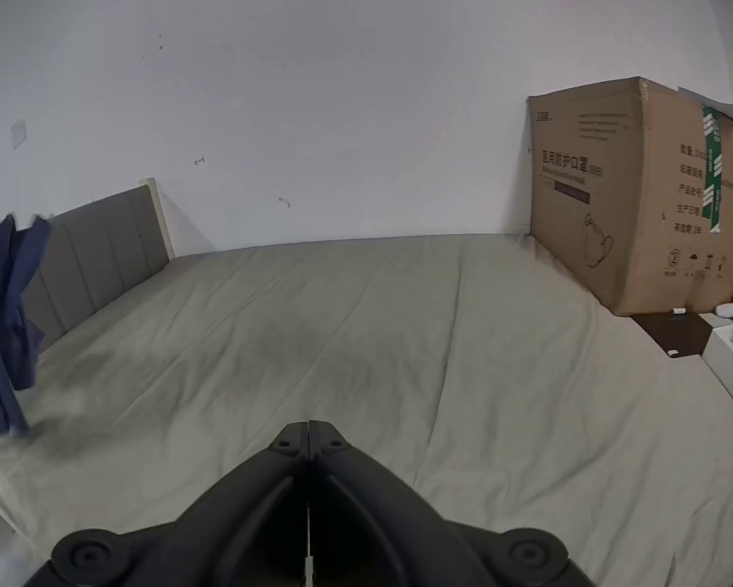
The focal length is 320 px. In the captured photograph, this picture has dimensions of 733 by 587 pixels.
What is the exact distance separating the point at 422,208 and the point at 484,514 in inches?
39.75

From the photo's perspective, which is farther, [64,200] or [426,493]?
[64,200]

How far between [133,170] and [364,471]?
1.563 meters

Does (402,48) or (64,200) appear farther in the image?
(64,200)

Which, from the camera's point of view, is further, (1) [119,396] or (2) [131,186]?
(2) [131,186]

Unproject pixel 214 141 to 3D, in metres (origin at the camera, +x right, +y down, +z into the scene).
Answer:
(-0.570, -0.602, 1.041)

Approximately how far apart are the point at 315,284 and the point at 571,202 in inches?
30.12

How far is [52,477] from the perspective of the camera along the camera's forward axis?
25.5 cm

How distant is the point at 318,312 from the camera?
0.687 m

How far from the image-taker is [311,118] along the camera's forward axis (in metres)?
1.001

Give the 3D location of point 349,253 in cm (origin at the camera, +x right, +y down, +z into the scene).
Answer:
(-5.3, -12.9, 101.9)

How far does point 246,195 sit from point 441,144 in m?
0.758

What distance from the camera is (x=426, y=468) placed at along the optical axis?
337 millimetres

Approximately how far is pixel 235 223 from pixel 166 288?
1.370ft

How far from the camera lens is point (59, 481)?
0.837 feet

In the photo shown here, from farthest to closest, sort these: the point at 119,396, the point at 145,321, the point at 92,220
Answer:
1. the point at 92,220
2. the point at 145,321
3. the point at 119,396

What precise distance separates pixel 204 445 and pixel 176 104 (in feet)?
4.154

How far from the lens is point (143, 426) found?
0.384m

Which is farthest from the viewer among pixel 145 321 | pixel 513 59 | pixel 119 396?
pixel 513 59

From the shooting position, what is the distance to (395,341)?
0.571 m

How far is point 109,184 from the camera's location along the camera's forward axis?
1114 mm

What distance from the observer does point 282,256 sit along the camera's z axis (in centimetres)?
105.4

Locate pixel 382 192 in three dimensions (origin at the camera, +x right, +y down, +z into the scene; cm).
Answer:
(6.4, -36.3, 111.1)
